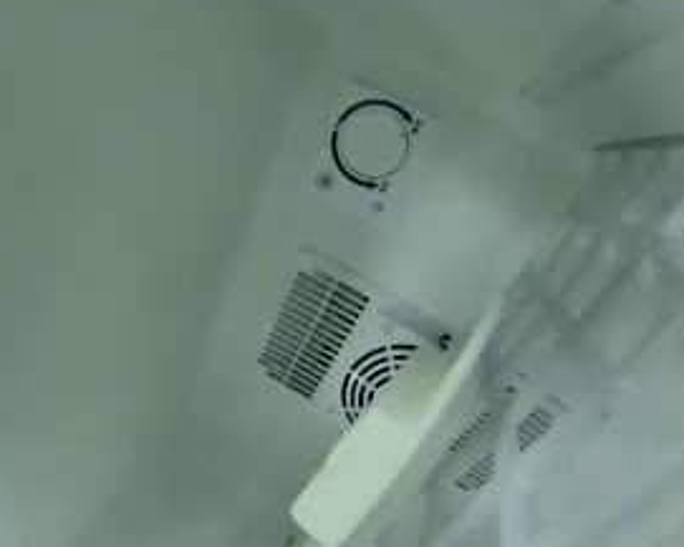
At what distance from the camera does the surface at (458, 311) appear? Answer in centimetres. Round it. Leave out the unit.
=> 23
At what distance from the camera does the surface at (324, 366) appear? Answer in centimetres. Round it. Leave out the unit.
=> 26
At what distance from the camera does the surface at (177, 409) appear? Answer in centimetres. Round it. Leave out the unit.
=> 28
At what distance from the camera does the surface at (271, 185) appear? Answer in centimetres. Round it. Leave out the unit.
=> 23
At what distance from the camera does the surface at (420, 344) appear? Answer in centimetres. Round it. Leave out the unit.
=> 24
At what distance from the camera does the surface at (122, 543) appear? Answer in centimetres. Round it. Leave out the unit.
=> 20
